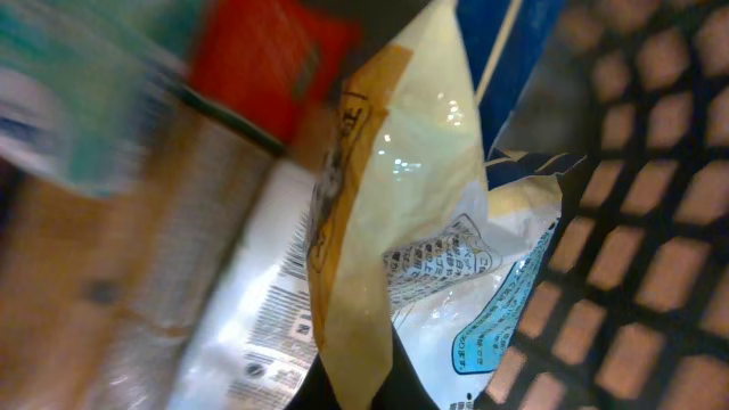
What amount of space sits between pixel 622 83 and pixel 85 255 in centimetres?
23.0

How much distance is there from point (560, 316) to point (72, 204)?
0.658ft

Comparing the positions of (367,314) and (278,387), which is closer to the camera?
(367,314)

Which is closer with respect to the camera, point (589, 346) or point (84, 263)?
point (84, 263)

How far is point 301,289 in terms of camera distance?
0.14m

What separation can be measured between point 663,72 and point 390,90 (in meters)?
0.15

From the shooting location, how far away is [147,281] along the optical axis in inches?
5.01

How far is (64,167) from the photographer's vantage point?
98mm

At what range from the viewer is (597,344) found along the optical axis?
5.92 inches

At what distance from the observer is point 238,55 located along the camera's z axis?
0.13 m

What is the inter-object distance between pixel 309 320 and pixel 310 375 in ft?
0.24

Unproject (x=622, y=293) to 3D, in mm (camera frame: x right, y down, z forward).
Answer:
(106, 36, 151)

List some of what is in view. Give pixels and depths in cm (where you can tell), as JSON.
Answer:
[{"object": "red pack", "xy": [268, 57], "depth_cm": 13.2}, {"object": "blue pack", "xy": [514, 57]}, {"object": "white printed pack", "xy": [262, 330], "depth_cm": 13.8}]

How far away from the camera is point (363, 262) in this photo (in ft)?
0.25

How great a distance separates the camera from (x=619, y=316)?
148mm

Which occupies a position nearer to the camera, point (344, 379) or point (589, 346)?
point (344, 379)

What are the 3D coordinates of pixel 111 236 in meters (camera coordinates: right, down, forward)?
(-0.087, 0.010, 0.124)

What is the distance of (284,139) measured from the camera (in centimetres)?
14.2
